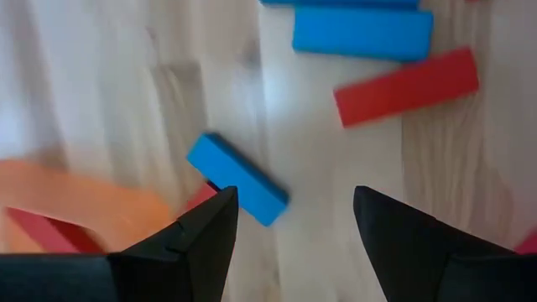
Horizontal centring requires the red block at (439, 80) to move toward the left.
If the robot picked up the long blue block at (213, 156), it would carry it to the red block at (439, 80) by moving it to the right in the frame.
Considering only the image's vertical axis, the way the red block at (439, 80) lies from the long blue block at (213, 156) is up.
